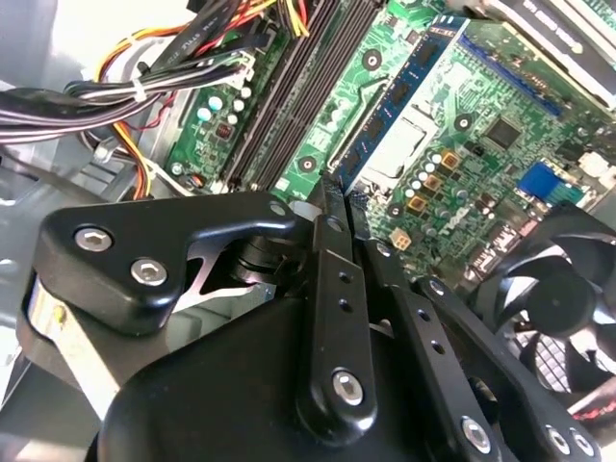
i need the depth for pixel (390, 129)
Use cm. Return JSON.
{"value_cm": 15.1}

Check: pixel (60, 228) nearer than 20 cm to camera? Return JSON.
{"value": true}

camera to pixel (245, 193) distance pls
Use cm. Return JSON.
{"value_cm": 11.4}

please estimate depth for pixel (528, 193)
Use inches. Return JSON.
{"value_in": 10.8}

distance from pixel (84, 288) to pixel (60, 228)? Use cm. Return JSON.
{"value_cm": 1.3}

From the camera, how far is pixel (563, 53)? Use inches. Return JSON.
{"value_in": 6.4}

